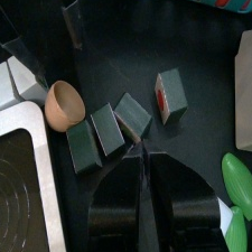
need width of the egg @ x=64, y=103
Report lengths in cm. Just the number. 4.2
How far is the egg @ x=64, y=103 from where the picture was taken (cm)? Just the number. 18.7
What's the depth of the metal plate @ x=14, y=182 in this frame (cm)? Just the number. 17.0
